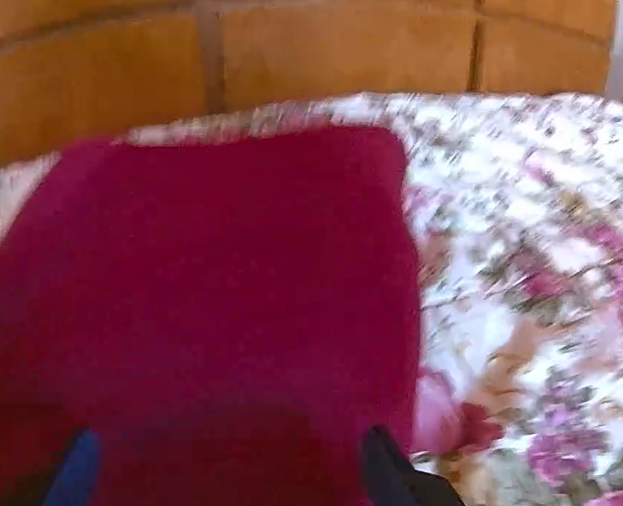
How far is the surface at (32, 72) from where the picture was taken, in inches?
Around 16.8 inches.
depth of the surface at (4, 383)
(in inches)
It's about 5.5 inches away.
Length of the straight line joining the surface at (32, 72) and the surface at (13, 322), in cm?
Looks like 41.6 centimetres.
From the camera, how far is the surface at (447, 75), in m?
Maybe 0.631 metres.
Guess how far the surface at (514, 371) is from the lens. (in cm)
Approximately 22.2 centimetres.
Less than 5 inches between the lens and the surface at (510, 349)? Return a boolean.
False
